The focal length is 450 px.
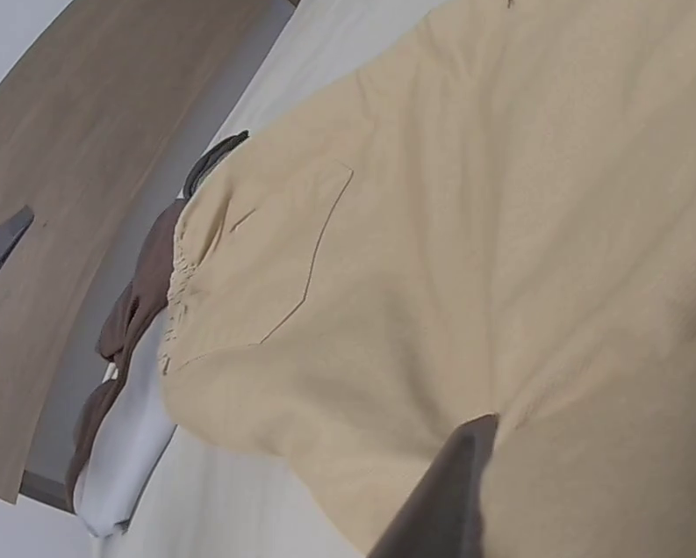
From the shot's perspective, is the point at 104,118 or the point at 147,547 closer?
the point at 147,547

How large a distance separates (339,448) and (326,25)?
0.680m

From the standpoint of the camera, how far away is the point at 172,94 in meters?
1.052

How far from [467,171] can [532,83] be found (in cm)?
4.1

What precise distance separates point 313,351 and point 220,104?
1075 mm

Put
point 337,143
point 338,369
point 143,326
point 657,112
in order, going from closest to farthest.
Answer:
1. point 657,112
2. point 338,369
3. point 337,143
4. point 143,326

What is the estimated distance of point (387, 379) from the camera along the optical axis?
0.502ft

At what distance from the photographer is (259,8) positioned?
1.171 metres

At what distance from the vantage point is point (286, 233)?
0.956 feet

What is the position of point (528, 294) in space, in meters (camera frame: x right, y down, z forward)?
(0.045, 0.005, 0.111)

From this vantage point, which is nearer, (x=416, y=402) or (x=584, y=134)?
(x=584, y=134)

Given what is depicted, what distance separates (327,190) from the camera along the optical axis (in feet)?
0.893

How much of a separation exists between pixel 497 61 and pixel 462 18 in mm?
53

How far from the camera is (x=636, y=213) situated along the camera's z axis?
3.61 inches

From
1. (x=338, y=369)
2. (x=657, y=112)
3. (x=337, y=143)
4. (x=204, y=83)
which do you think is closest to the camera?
(x=657, y=112)

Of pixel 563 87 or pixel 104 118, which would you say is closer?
pixel 563 87

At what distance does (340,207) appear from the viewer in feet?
0.814

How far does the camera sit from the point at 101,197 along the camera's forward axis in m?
0.958

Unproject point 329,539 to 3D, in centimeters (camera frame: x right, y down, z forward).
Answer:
(-1.2, 10.4, 18.2)

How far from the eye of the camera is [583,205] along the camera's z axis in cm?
10.8

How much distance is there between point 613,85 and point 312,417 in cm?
15.3

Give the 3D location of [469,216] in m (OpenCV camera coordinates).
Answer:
(0.041, -0.021, 0.154)

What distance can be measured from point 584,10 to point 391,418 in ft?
0.520
